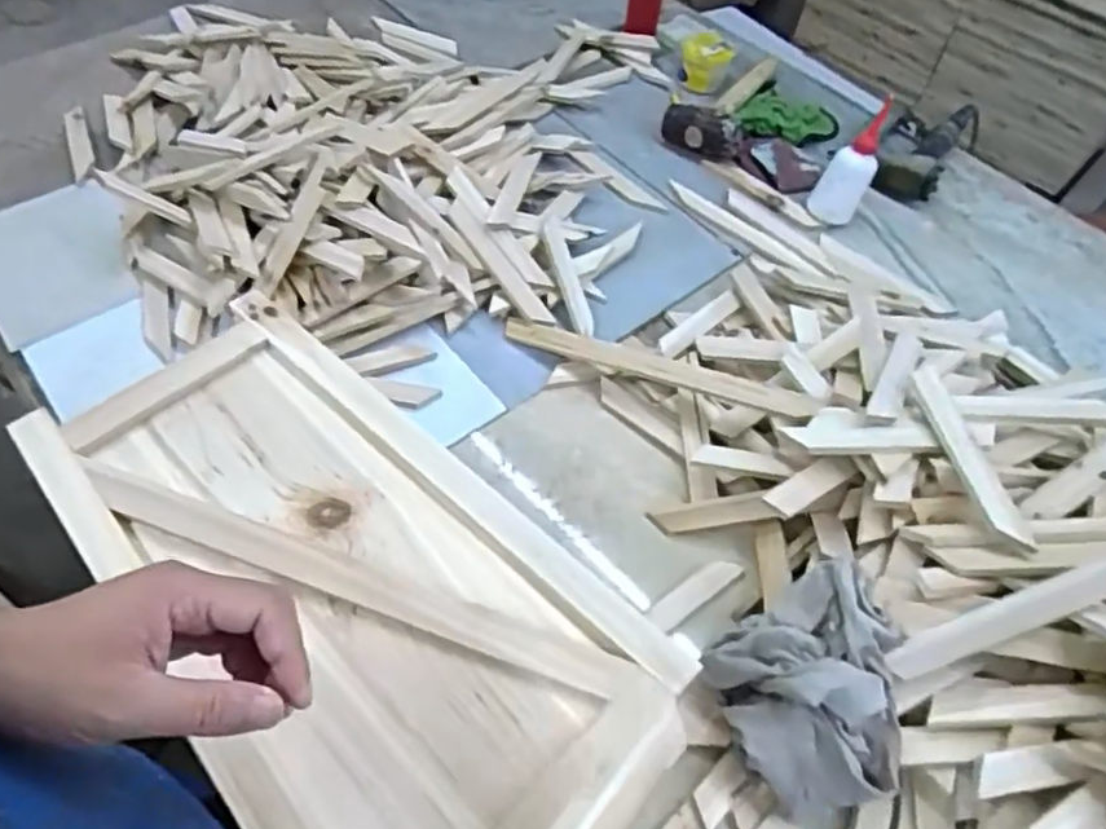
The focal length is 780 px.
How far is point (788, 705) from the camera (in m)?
0.579
